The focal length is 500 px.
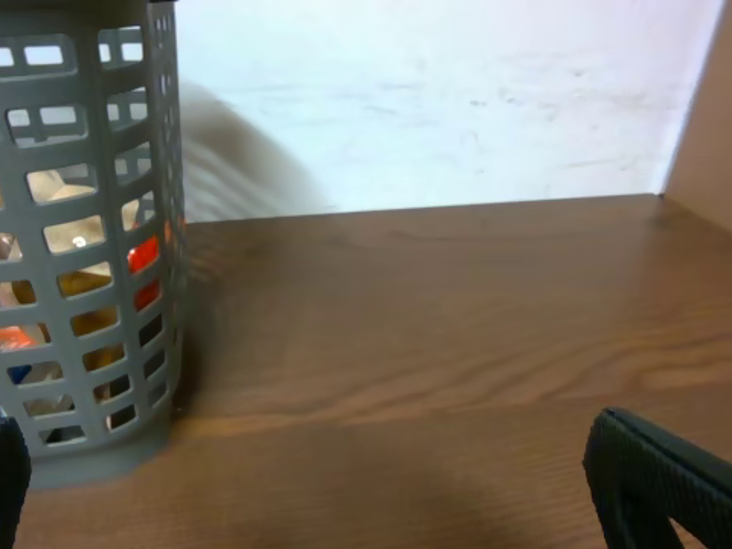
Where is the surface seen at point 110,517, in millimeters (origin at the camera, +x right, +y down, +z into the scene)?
(-140, 133, 258)

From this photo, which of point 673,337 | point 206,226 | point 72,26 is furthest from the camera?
point 206,226

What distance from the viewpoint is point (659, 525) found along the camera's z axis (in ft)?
0.282

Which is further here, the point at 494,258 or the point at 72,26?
the point at 494,258

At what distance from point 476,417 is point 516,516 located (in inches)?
2.86

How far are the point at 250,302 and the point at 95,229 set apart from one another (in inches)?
9.78

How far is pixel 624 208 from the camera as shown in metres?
0.665

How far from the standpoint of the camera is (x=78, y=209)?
184 mm

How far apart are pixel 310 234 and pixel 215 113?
173mm

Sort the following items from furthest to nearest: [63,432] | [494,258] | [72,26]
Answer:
[494,258] → [63,432] → [72,26]

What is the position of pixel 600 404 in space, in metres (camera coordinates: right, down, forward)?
(0.159, 0.089, 0.353)

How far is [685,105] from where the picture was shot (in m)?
0.659

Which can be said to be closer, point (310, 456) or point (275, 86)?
point (310, 456)

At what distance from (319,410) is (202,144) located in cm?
36.7

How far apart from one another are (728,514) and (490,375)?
31.6 centimetres

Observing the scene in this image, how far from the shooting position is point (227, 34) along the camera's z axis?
0.507 metres

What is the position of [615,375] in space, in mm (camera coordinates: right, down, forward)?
(182, 75, 381)

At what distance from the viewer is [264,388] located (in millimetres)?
351

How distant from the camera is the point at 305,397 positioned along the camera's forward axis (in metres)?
0.346

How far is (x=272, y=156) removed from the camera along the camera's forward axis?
22.90 inches

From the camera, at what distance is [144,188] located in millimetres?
211

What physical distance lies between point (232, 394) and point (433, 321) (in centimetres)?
18.2

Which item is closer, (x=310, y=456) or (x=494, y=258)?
(x=310, y=456)
